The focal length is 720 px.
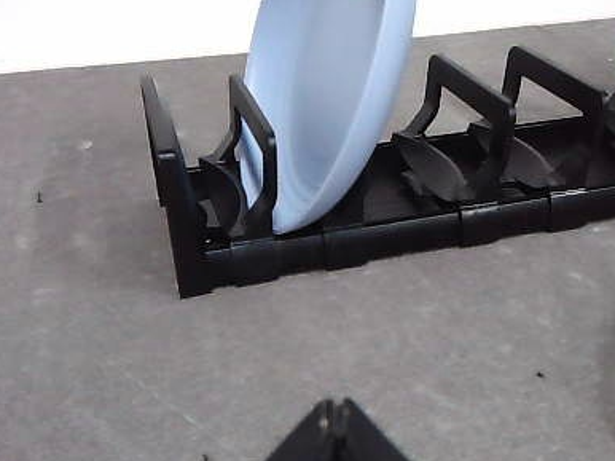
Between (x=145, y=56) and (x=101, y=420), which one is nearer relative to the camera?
(x=101, y=420)

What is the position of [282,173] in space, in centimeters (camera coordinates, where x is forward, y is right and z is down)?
(41.0, -1.4, -3.2)

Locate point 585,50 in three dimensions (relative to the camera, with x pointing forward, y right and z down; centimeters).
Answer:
(73.0, 27.8, -18.0)

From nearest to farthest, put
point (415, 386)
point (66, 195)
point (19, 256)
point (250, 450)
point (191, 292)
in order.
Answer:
point (250, 450)
point (415, 386)
point (191, 292)
point (19, 256)
point (66, 195)

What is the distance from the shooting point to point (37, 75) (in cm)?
68.0

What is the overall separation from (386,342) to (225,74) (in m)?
0.419

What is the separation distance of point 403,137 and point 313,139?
0.084 m

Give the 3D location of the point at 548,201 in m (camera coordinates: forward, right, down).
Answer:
(0.408, 0.137, -0.016)

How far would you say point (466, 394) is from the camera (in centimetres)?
30.1

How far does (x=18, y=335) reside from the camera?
0.346 metres

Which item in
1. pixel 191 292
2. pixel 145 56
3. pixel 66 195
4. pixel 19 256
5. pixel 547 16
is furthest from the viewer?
pixel 547 16

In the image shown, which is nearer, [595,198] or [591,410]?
[591,410]

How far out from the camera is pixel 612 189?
0.419m

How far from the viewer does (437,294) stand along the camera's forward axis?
1.199 ft

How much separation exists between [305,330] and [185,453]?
0.088m

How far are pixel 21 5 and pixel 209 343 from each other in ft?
1.543

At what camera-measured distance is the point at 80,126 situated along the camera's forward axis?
57.2 centimetres

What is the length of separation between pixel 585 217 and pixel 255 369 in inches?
8.79

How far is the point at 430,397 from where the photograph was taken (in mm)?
300

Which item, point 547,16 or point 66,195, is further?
point 547,16

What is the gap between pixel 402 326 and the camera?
1.128 feet

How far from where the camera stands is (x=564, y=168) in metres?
0.456
